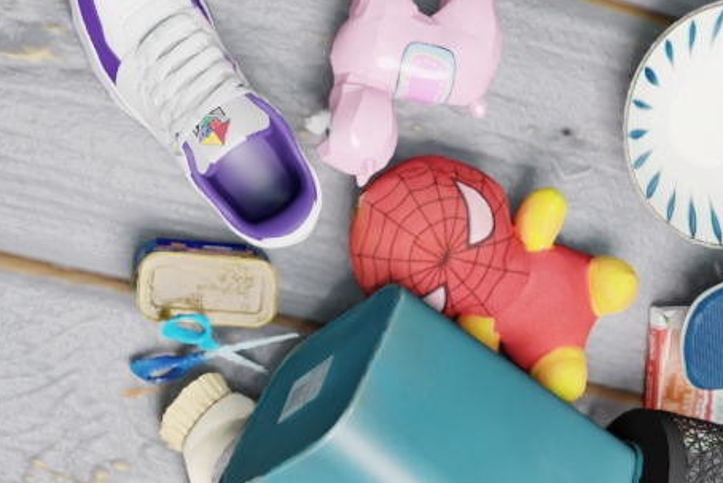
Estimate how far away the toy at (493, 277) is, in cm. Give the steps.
Edges: (370, 179), (620, 312)
True span: about 20.5 cm
Span in the image = sqrt((620 - 370)^2 + (312 - 179)^2) = 283 px
Focal length: about 1460 px
Distance = focal length * true span / span in the image = 1460 * 20.5 / 283 = 105.8 cm
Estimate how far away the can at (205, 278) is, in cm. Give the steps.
Edges: (134, 277), (277, 291)
True span: about 10.2 cm
Span in the image = sqrt((277 - 134)^2 + (291 - 277)^2) = 144 px
Distance = focal length * true span / span in the image = 1460 * 10.2 / 144 = 103.4 cm
